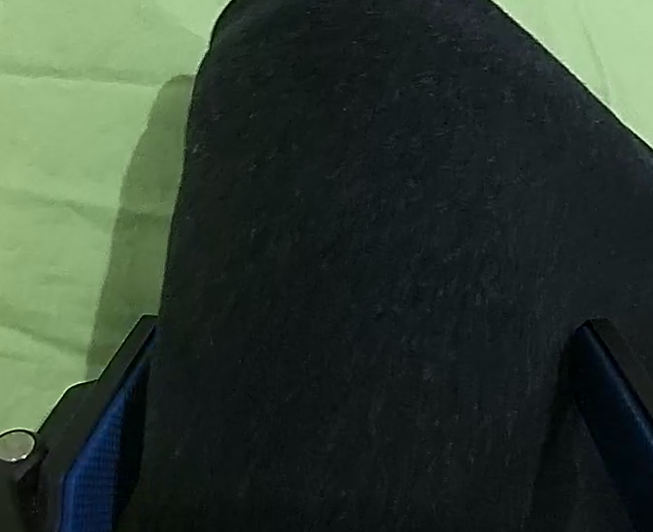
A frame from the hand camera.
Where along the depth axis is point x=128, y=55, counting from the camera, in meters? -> 0.134 meters from the camera.
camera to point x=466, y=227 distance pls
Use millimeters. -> 96 millimeters or so.
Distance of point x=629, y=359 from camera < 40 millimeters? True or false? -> false
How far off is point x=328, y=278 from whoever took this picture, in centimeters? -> 8.8 centimeters.
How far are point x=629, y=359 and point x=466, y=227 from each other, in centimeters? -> About 3.8 centimeters, straight-line.
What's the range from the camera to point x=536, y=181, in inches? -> 4.2 inches from the camera.
